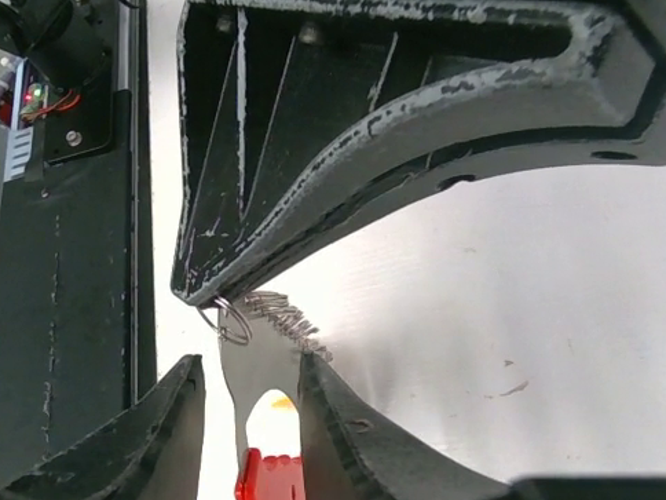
[request] Please say distance from gripper finger tip until the red tag located at (269, 488). [cm] Round it. Number only.
[reply] 7
